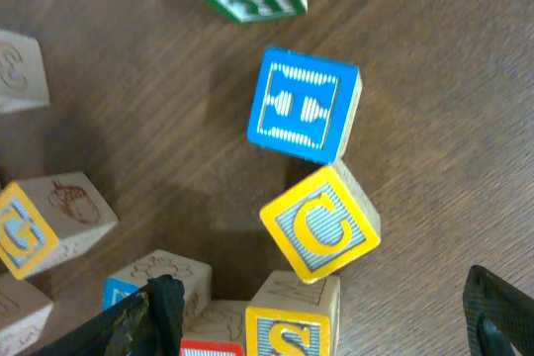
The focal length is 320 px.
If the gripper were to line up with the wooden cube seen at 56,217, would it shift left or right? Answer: Left.
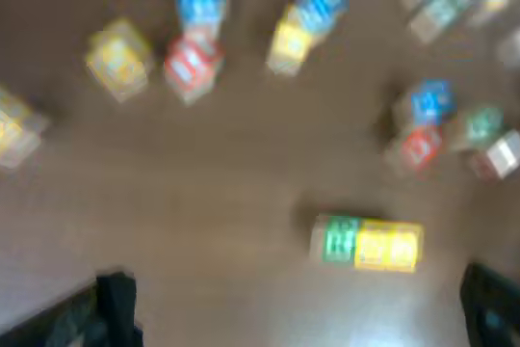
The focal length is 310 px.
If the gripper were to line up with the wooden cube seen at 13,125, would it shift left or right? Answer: Left.
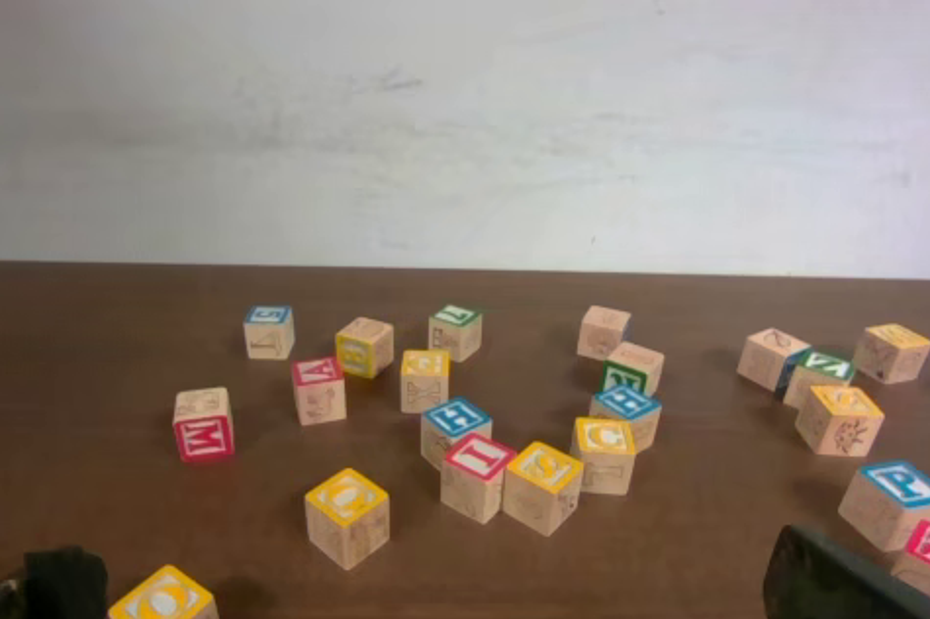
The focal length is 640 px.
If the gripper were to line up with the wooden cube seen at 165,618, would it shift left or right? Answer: Left.
